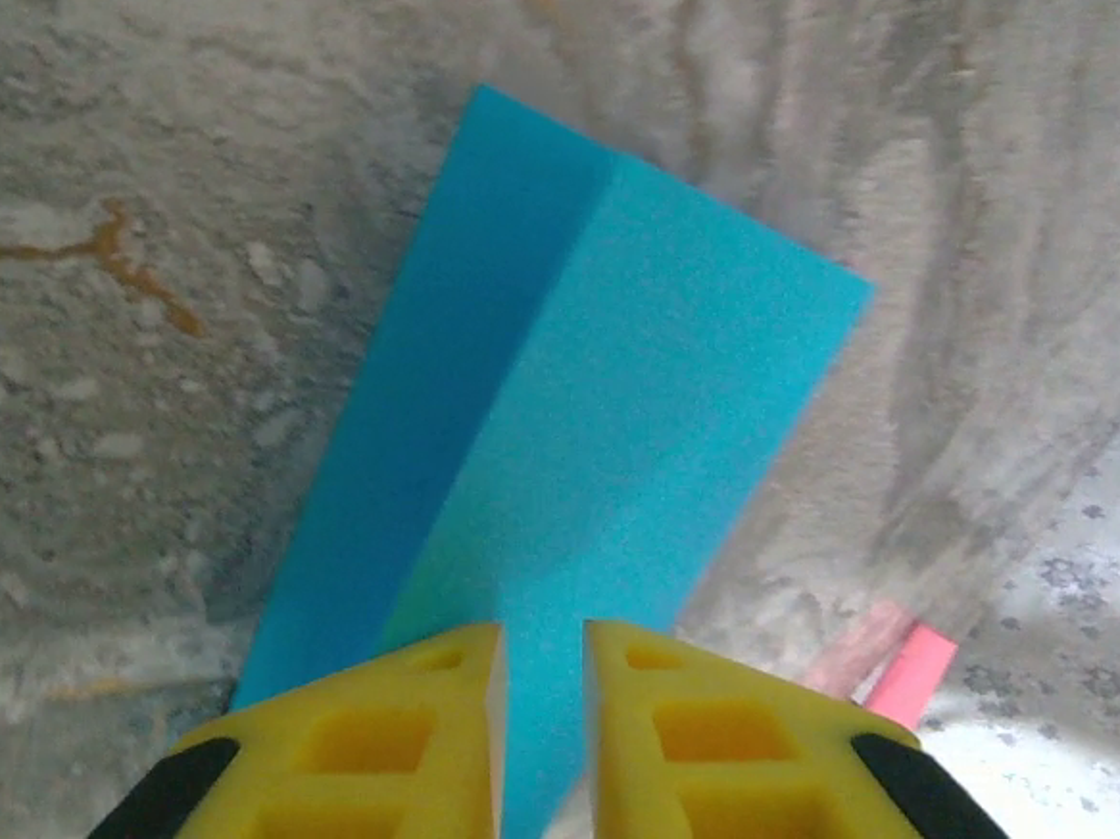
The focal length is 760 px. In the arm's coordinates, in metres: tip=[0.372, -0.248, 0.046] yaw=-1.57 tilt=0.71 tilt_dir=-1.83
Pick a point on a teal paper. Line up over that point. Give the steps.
Teal paper: pixel (604, 348)
Going straight down, the gripper lands at: (508, 628)
Error right in the image ~ 0.013 m
Error up in the image ~ 0.038 m
Image right, in the arm's axes = (cos(yaw), sin(yaw)) = (cos(-1.57), sin(-1.57)) = (0.001, -1.000)
Image up, in the arm's axes = (-sin(yaw), cos(yaw)) = (1.000, 0.001)
Move = error right * image right + error up * image up = 0.013 * (0.001, -1.000) + 0.038 * (1.000, 0.001) = (0.038, -0.013) m
Goal = tip + move = (0.372, -0.248) + (0.038, -0.013) = (0.410, -0.261) m
Length of the move = sqrt(0.038**2 + (-0.013)**2) = 0.040 m
Lined up before moving (within 0.02 m)? 0.040 >= 0.02, so no
